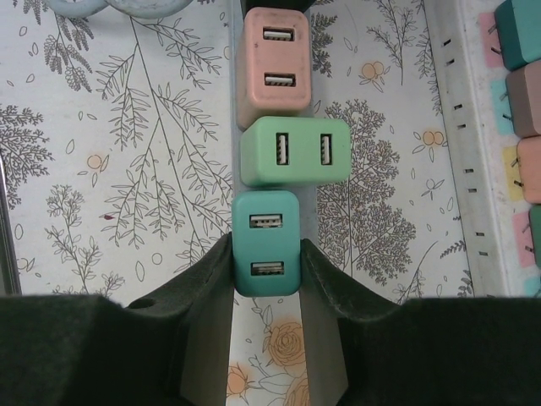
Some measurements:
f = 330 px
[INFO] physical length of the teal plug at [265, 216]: 3.9cm
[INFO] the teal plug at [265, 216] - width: 2.5cm
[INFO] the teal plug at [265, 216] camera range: 12.3cm
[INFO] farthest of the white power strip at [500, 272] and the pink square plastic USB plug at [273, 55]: the white power strip
